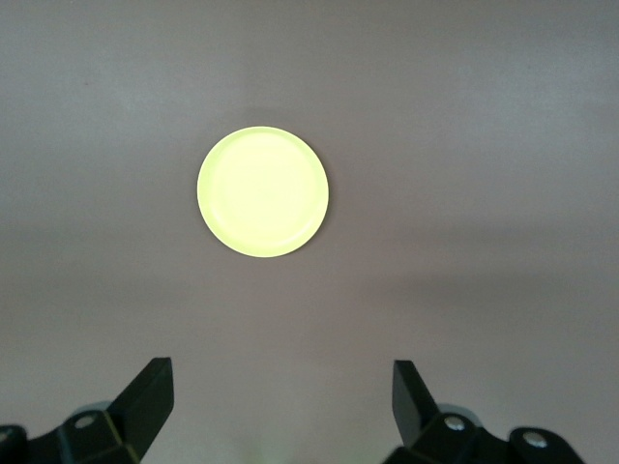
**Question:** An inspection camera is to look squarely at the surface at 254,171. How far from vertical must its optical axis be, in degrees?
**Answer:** 2

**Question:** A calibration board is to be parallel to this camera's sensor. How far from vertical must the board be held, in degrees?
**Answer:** 78

